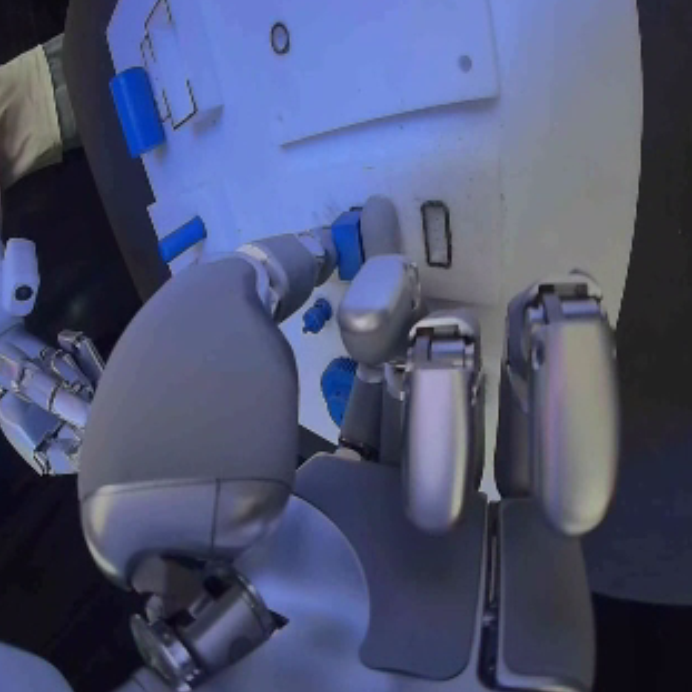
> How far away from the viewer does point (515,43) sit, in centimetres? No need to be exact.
about 7 cm
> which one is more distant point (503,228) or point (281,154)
point (281,154)
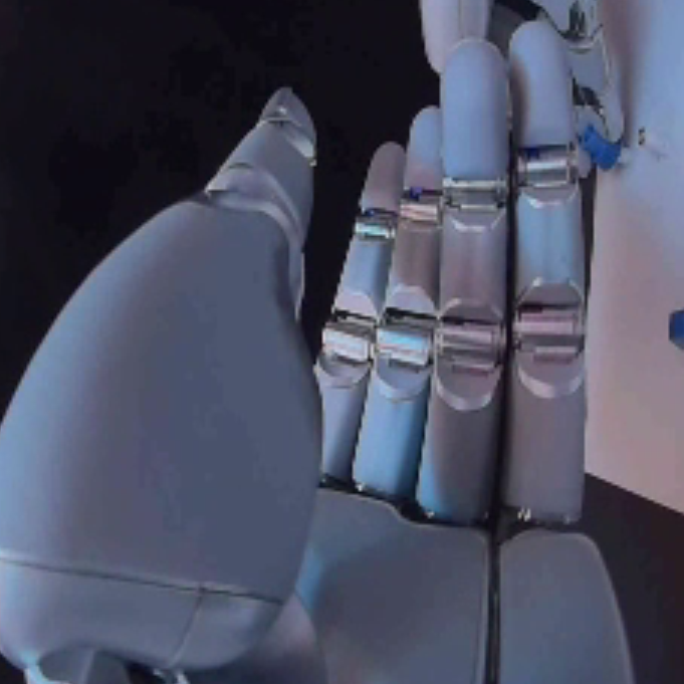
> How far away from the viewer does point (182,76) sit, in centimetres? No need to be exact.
about 58 cm
